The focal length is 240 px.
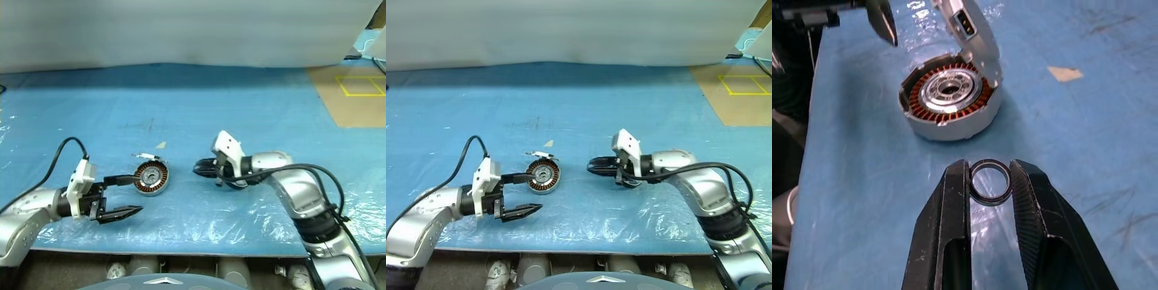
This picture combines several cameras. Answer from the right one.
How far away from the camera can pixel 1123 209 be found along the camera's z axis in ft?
0.50

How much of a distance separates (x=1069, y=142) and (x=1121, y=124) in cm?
4.6

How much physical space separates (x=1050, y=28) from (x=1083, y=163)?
18.6cm

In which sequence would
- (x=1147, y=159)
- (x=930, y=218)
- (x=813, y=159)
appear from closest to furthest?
(x=930, y=218) < (x=1147, y=159) < (x=813, y=159)

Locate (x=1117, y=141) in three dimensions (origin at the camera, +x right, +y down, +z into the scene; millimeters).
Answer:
(119, -4, 180)

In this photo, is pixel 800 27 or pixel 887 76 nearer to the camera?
pixel 800 27

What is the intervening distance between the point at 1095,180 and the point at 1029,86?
11.0 centimetres

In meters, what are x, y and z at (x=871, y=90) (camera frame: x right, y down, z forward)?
(-0.106, -0.064, 0.275)

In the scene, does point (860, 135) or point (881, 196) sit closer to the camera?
point (881, 196)

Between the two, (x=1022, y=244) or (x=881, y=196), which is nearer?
(x=1022, y=244)

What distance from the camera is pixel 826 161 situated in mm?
223

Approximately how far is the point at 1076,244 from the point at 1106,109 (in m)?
0.18

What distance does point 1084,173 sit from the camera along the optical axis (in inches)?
6.69

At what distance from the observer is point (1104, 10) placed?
28.2 cm

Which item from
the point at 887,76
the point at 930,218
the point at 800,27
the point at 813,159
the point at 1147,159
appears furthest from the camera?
the point at 887,76

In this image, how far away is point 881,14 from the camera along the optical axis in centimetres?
18.0

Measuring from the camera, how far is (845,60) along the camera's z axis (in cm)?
32.6

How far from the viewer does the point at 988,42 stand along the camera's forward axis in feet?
0.56

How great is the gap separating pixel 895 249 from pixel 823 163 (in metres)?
0.12

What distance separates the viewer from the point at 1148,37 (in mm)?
240

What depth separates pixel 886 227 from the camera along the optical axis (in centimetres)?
17.4

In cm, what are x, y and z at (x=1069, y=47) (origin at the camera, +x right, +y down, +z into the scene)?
(11.6, -10.7, 25.4)

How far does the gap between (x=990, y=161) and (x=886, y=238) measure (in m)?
0.11
